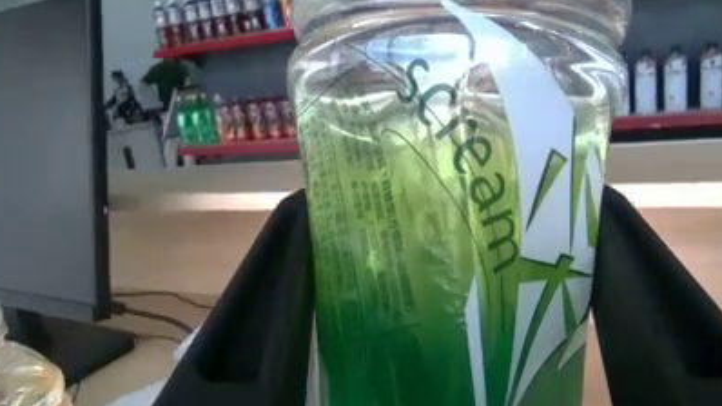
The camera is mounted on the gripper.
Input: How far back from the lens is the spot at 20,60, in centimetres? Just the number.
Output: 51.2
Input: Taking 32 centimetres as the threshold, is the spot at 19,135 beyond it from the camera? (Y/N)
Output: Y.
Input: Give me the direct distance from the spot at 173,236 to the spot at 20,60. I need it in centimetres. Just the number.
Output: 31.1
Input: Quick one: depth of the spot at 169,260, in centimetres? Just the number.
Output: 79.3
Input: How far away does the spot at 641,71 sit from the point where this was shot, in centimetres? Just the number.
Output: 175.9
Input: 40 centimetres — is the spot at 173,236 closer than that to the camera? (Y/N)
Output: N.
